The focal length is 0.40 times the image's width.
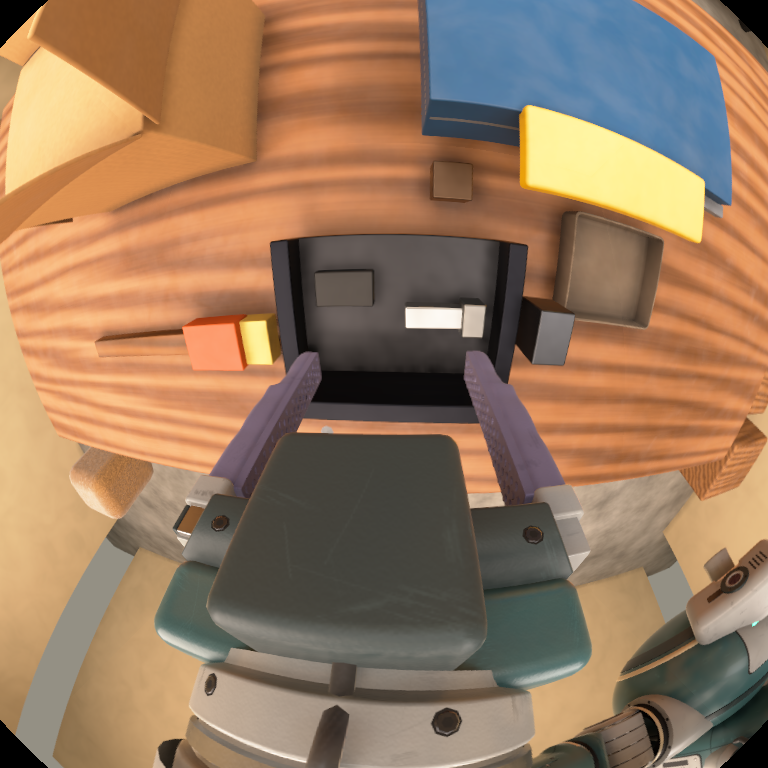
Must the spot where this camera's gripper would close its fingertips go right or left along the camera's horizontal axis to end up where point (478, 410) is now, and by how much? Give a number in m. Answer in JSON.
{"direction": "right", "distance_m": 0.038}

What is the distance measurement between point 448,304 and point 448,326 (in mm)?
21

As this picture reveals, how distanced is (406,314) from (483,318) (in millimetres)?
70

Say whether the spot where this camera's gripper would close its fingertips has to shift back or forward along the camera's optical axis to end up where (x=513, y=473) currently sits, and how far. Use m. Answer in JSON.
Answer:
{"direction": "back", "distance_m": 0.083}

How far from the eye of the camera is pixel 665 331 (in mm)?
313

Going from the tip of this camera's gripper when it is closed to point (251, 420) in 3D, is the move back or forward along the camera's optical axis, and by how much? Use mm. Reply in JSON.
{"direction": "back", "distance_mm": 59}

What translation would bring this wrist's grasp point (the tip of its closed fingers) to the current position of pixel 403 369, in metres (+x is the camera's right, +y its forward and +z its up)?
(0.016, 0.154, 0.005)

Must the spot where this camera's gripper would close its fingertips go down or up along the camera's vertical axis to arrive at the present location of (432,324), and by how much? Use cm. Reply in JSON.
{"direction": "up", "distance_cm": 4.4}

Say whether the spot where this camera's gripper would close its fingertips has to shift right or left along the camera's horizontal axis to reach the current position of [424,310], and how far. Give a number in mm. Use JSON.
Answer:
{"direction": "right", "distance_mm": 32}

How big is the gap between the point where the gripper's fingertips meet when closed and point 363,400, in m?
0.11

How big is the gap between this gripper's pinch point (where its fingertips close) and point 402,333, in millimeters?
141

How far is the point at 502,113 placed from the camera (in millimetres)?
136

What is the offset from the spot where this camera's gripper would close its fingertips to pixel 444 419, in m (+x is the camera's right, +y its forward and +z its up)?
(0.050, 0.104, -0.043)

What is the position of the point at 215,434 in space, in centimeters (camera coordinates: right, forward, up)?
(-27.7, 44.9, -8.3)

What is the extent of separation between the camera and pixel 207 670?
0.086 ft

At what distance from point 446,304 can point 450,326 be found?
21 mm

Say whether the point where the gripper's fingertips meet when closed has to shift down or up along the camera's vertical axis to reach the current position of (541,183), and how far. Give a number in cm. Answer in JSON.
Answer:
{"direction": "up", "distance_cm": 11.4}

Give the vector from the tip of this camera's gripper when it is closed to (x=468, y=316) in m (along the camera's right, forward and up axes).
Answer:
(0.071, 0.093, 0.049)

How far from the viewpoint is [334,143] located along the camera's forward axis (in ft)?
0.81

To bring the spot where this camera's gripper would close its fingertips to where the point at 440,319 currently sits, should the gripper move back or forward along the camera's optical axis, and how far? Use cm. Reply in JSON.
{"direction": "forward", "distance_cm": 10.4}
